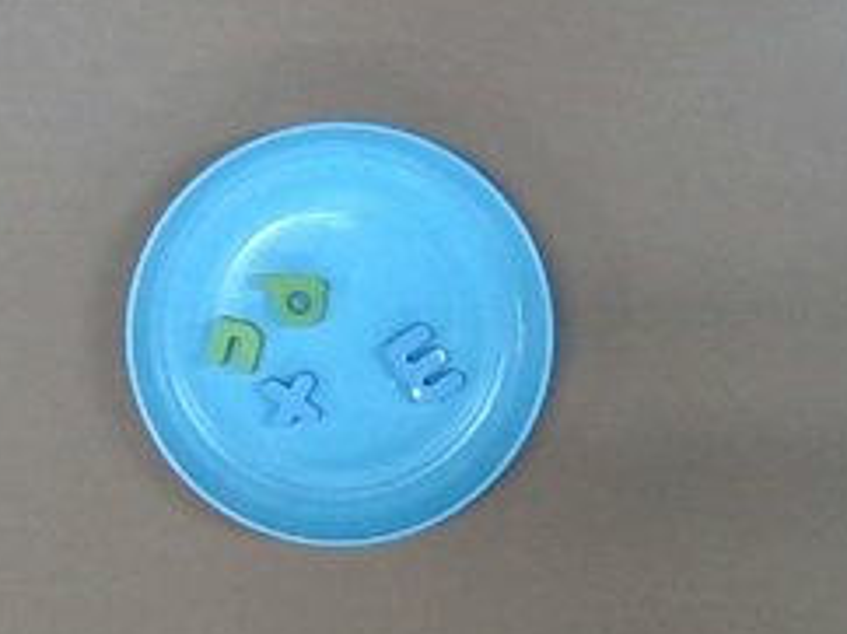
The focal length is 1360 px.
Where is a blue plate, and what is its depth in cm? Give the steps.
Location: (355, 474)
Edges: (124, 334), (554, 334)
Size in the image = 554 - 124 = 430 px
Actual size: about 20.1 cm
Distance = focal length * actual size / size in the image = 1360 * 20.1 / 430 = 63.6 cm
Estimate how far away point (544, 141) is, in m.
0.65
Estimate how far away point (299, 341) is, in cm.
65.4
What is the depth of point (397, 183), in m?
0.65
